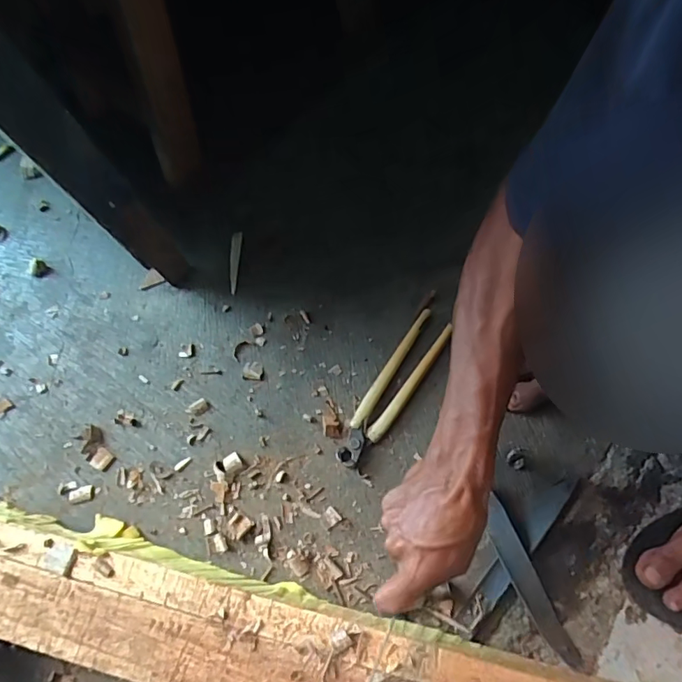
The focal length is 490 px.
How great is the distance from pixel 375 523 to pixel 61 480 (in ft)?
1.25

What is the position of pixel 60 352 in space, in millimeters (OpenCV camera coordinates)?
(-373, 15, 677)

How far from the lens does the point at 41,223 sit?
75.6cm

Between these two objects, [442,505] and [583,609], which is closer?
[442,505]

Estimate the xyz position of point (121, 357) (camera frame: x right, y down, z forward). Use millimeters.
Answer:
(-290, 21, 670)

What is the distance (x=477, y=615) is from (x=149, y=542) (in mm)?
378

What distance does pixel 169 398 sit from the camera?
25.42 inches

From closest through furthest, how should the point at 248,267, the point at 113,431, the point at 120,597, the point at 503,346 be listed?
the point at 503,346 → the point at 120,597 → the point at 113,431 → the point at 248,267

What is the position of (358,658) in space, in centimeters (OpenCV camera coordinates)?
(1.7, 28.9, 45.5)

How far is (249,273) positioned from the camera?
705mm

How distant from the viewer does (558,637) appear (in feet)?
1.68

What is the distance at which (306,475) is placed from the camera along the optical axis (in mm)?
599

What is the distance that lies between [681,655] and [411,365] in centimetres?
41.2

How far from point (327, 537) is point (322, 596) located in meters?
0.06

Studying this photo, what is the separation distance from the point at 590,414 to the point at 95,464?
23.83 inches

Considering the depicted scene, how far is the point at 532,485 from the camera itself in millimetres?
573

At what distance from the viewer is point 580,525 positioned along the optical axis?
55.3cm

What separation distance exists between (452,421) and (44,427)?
20.56 inches

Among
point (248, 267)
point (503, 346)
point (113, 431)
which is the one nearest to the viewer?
point (503, 346)

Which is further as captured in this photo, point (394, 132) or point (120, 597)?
point (394, 132)

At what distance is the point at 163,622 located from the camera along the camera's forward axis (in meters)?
0.48

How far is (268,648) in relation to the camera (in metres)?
0.47

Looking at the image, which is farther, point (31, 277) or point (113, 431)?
point (31, 277)
